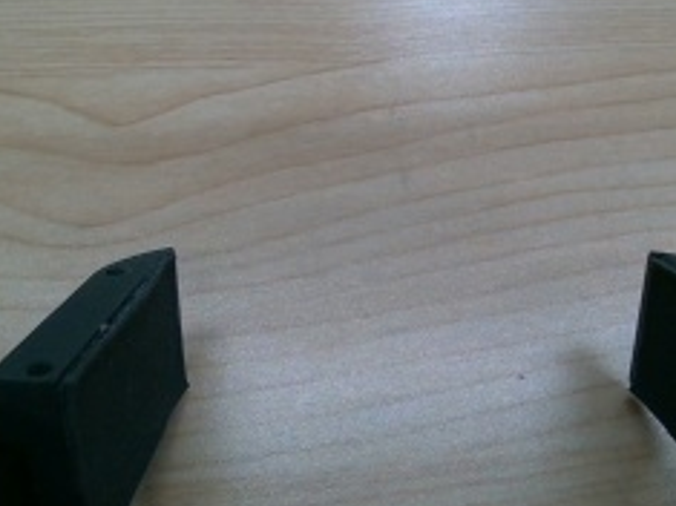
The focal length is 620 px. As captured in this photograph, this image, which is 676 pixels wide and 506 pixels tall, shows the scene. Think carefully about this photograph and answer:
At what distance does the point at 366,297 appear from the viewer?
11.5 cm

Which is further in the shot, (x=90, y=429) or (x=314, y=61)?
(x=314, y=61)

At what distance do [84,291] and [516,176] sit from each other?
0.283 feet

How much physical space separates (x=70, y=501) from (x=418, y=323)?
64 millimetres

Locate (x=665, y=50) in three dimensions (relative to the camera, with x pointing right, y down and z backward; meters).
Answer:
(0.078, -0.048, -0.145)

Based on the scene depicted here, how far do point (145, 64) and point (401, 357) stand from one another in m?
0.089

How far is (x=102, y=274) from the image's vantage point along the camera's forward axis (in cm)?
8.4

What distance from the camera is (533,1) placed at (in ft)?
0.501

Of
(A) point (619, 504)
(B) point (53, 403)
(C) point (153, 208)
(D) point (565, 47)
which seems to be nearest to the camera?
(B) point (53, 403)

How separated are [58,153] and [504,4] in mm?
110

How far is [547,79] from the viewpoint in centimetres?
14.0

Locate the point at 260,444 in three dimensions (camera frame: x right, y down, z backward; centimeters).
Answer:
(-1.3, 3.1, -10.2)

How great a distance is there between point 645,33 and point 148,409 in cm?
14.0

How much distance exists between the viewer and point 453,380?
0.107 meters

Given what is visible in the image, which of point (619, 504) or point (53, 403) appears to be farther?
point (619, 504)

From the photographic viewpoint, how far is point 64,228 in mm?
122

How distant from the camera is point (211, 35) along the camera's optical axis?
147 mm

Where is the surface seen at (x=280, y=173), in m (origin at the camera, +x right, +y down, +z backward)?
(-0.012, -0.016, -0.128)

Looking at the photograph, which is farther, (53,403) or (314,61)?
(314,61)

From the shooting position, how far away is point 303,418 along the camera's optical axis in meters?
0.104

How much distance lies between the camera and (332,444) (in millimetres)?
102

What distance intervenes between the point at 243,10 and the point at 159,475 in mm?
108

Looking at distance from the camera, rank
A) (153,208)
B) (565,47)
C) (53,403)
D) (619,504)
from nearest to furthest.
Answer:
(53,403) < (619,504) < (153,208) < (565,47)
